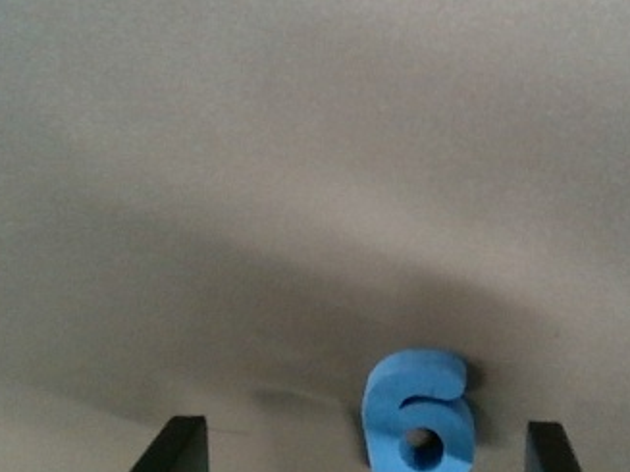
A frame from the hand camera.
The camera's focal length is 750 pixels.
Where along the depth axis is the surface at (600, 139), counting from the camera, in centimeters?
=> 14.0 centimeters.
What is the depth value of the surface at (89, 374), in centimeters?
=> 18.2 centimeters.
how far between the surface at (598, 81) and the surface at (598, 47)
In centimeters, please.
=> 0.7 centimeters.
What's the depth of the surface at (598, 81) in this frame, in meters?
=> 0.136 meters.
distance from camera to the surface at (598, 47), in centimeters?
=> 13.3 centimeters.
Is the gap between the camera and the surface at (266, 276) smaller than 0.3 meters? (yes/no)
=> Yes.
